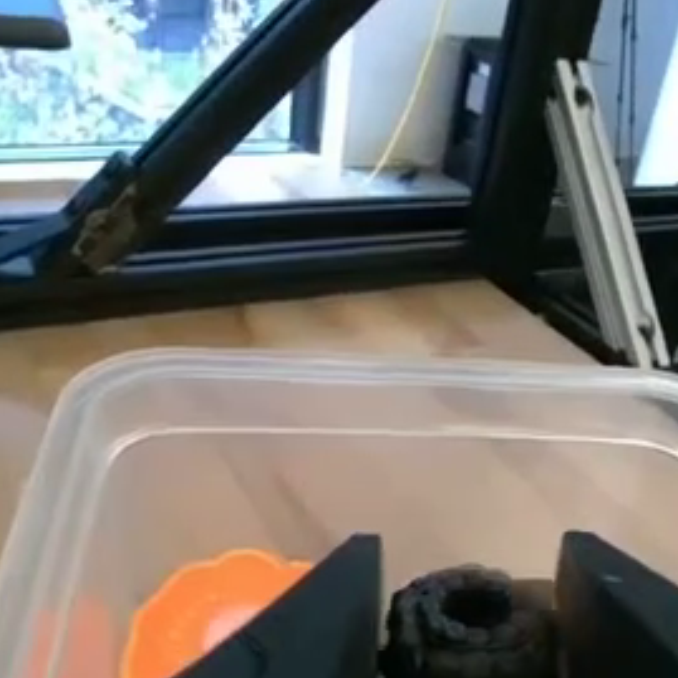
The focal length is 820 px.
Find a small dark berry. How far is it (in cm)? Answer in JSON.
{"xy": [465, 666], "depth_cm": 9.5}
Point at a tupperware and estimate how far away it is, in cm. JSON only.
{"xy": [89, 470], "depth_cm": 16.2}
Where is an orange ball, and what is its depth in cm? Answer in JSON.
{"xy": [215, 613], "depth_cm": 18.4}
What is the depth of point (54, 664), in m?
0.127
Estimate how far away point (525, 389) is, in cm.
20.5
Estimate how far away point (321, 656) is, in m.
0.070
